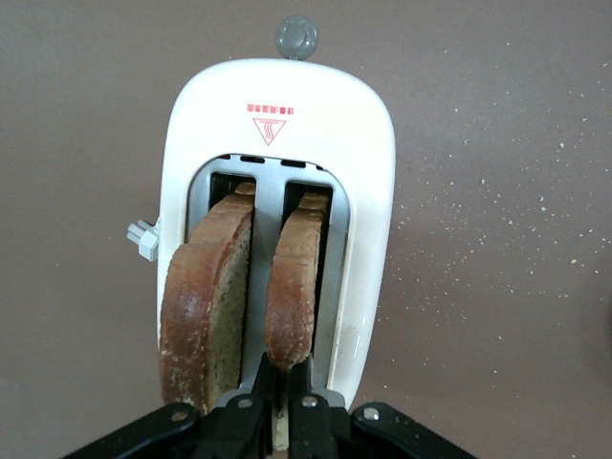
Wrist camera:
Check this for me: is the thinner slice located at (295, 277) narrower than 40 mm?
Yep
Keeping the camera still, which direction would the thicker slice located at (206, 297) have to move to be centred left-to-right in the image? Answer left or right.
right
